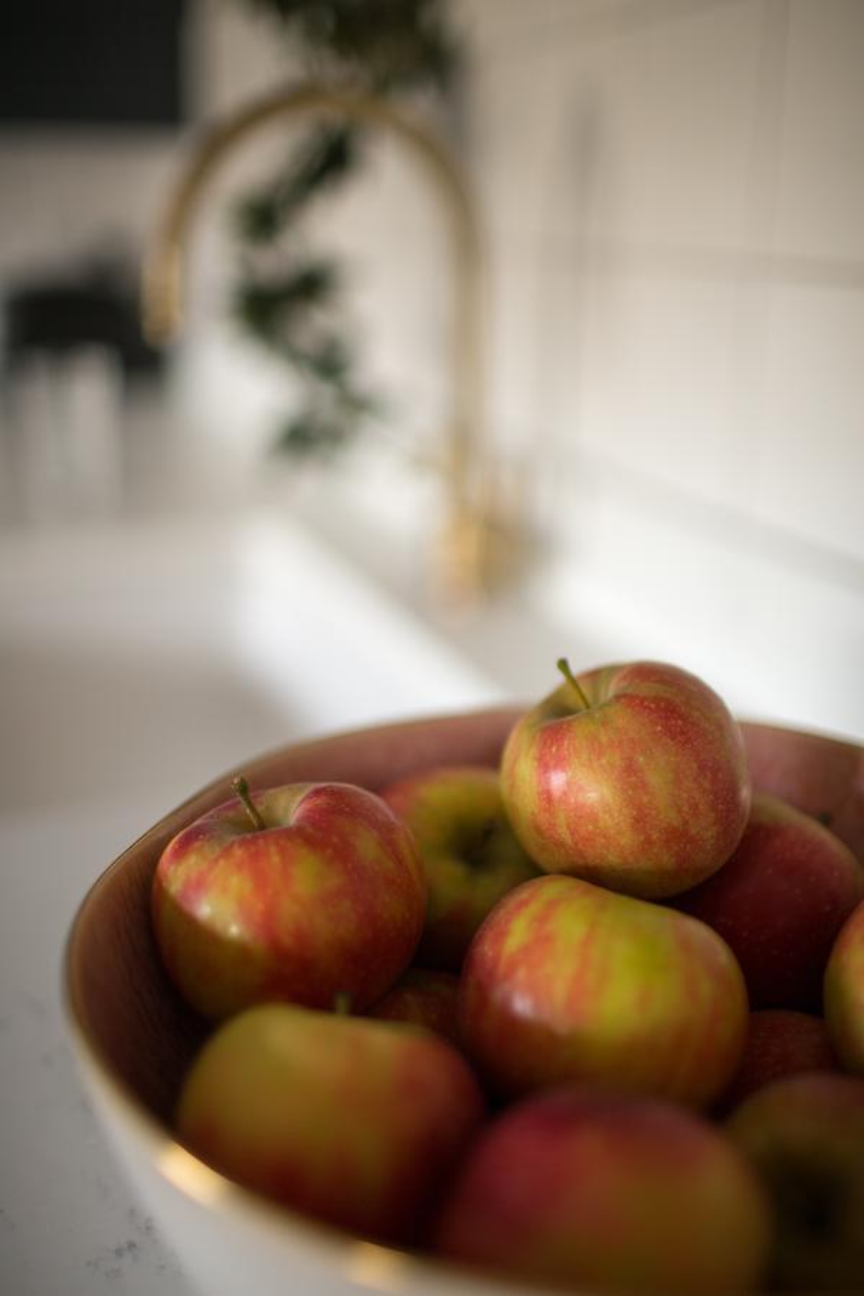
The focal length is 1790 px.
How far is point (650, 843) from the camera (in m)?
0.538
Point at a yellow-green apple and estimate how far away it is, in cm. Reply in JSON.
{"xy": [333, 1113], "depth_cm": 44.4}
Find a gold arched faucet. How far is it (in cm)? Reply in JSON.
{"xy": [467, 357], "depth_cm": 117.9}
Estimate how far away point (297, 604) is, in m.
1.275
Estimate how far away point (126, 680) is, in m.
1.301
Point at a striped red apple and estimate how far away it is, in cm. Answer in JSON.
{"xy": [601, 997], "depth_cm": 48.0}
